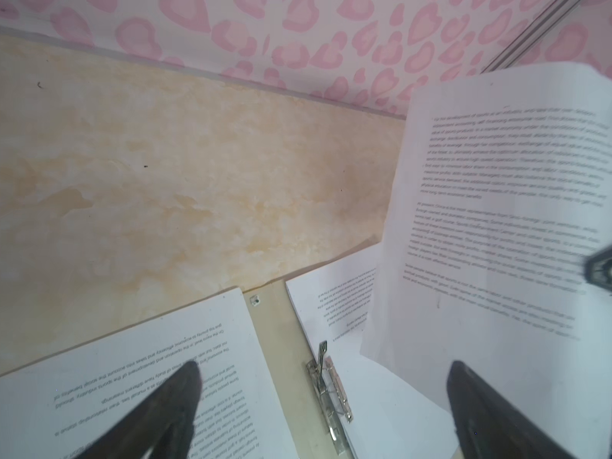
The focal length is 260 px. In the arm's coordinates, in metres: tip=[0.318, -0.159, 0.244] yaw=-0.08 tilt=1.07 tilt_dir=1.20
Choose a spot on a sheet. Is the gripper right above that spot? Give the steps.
Sheet: at (516, 185)
Going straight down, the gripper lands at: (217, 388)
Offset right in the image ~ 0.173 m
Offset up in the image ~ 0.133 m
Image right, in the arm's axes = (cos(yaw), sin(yaw)) = (cos(-0.08), sin(-0.08)) = (0.997, -0.080)
Image up, in the arm's axes = (-sin(yaw), cos(yaw)) = (0.080, 0.997)
Move = offset right * image right + offset up * image up = 0.173 * (0.997, -0.080) + 0.133 * (0.080, 0.997) = (0.183, 0.119) m
Goal = tip + move = (0.318, -0.159) + (0.183, 0.119) = (0.501, -0.040) m
Length of the move = sqrt(0.183**2 + 0.119**2) = 0.218 m
Lined up (within 0.02 m)? 0.218 >= 0.02, so no
